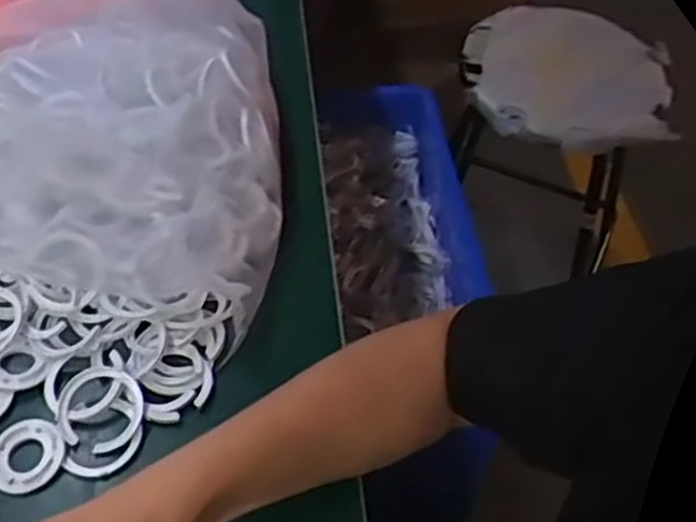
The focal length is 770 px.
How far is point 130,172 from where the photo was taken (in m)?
0.53

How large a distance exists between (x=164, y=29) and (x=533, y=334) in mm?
375

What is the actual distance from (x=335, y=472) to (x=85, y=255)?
215mm

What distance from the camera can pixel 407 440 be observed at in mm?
441

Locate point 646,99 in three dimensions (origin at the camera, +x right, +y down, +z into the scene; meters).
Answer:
(0.377, -0.204, 0.976)

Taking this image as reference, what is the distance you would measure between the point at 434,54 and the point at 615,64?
0.51m

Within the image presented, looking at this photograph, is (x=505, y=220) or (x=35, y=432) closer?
(x=35, y=432)

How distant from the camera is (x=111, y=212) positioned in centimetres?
51.8

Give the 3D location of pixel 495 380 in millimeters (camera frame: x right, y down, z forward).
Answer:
(84, 68, 440)

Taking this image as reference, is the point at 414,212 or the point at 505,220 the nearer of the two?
the point at 414,212

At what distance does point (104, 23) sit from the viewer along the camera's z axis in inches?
23.92

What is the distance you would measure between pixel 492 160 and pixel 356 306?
59.5 centimetres

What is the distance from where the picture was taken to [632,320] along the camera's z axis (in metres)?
0.41

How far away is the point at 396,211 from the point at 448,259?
0.350ft

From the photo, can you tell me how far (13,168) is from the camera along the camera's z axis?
50.4 centimetres

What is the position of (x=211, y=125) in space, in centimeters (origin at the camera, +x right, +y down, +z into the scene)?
(-9.8, -9.7, 54.9)

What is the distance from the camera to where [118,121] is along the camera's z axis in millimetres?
556

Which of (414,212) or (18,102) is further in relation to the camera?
(414,212)

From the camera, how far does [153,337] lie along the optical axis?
1.638 ft

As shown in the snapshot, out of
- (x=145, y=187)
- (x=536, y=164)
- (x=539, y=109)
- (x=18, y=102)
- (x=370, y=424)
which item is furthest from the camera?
(x=536, y=164)

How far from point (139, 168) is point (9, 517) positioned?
0.23 metres

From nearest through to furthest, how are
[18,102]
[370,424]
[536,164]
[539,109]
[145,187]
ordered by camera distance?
[370,424], [145,187], [18,102], [539,109], [536,164]

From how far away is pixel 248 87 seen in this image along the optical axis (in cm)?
58.4
